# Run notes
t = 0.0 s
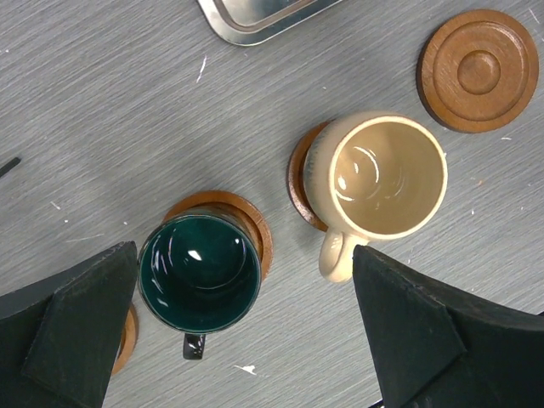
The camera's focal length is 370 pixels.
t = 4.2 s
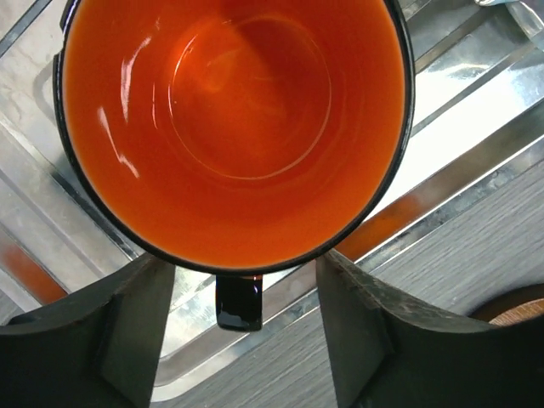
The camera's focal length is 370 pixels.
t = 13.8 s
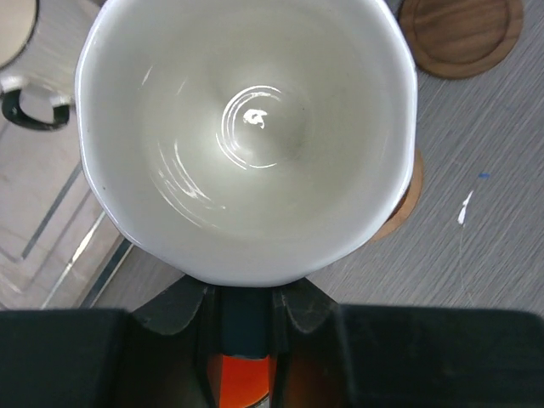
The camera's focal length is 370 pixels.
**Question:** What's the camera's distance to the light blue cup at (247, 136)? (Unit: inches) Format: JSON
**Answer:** {"result_in": 3.9}

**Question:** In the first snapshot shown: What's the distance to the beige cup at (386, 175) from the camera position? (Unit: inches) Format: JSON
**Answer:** {"result_in": 13.3}

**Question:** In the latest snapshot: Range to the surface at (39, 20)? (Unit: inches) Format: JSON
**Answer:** {"result_in": 8.9}

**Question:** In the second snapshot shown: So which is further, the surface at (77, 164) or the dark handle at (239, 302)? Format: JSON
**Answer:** {"result": "dark handle at (239, 302)"}

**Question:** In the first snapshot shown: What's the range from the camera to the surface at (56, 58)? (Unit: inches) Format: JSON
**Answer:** {"result_in": 12.6}

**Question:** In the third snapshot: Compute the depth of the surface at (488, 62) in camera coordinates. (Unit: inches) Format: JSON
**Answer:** {"result_in": 11.5}

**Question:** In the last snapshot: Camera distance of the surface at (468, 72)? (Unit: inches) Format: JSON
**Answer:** {"result_in": 11.5}

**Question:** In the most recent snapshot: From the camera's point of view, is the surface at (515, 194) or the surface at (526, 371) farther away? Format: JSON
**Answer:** {"result": "surface at (515, 194)"}

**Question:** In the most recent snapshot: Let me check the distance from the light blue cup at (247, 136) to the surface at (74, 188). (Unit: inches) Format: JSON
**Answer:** {"result_in": 11.4}

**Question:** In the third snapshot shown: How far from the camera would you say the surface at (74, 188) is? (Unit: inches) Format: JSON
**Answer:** {"result_in": 12.9}

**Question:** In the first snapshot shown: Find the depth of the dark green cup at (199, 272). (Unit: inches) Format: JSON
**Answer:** {"result_in": 13.4}

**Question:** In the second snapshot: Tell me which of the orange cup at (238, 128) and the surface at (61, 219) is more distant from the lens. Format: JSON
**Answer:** {"result": "surface at (61, 219)"}

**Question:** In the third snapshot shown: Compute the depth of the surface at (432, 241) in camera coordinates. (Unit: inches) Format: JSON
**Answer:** {"result_in": 11.9}

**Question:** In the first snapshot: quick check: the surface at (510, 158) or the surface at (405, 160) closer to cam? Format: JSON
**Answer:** {"result": "surface at (405, 160)"}

